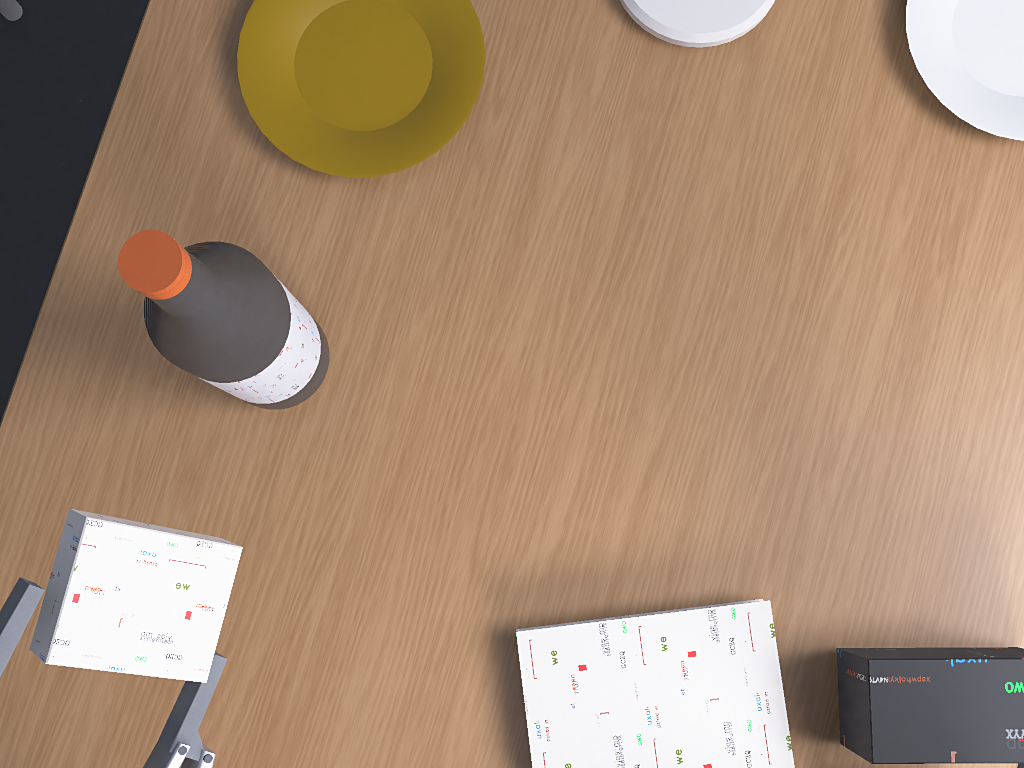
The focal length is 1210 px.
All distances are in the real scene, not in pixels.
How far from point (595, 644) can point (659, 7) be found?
0.454 m

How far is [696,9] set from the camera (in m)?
0.877

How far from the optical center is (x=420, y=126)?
0.874 meters

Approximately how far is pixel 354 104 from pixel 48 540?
1.240ft

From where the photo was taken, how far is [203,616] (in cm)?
60.0

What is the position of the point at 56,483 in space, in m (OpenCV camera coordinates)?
(-0.320, 0.070, 0.853)

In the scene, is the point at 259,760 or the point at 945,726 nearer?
the point at 945,726

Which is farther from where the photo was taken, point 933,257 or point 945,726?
point 933,257

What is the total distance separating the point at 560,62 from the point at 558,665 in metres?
0.432

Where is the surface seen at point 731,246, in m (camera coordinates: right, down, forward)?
(0.158, -0.099, 0.873)

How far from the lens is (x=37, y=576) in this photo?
845 millimetres

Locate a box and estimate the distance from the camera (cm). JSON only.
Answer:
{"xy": [932, 704], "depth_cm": 75.9}

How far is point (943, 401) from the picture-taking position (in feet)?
2.816

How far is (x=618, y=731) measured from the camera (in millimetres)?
807

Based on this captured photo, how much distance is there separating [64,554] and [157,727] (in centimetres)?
30.1

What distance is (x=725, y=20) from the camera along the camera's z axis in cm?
87.6

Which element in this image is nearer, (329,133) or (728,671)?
(728,671)

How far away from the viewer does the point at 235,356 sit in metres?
0.665
